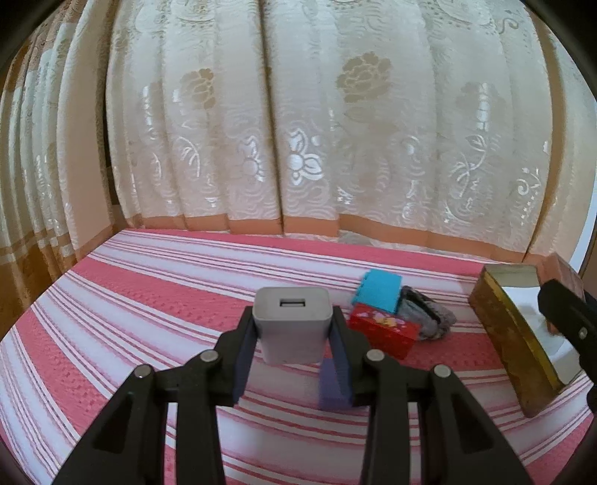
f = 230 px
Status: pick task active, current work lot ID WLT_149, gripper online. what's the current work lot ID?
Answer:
The current work lot ID is WLT_149.
Tell me: the cream floral curtain located at [298, 131] or point [223, 196], which is nearer the camera?
Answer:
the cream floral curtain located at [298, 131]
i need the depth for the blue box located at [379, 290]
Measure in cm.
Answer:
approximately 21.5 cm
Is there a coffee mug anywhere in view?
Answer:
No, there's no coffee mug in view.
what is distance of the pink-and-white striped bed cover located at [149, 298] to the camera
Measure in cm.
Answer:
approximately 24.3 cm
How far away does the grey pouch located at [428, 313] sit from the point where this was shot, in cm?
Answer:
approximately 18.1 cm
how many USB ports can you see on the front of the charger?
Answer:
There is one USB port visible.
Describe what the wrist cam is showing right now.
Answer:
A black two-finger gripper is at a white USB charger above a striped pink and white cloth, with a few small colorful items, an open gold-edged box and pale floral curtains behind.
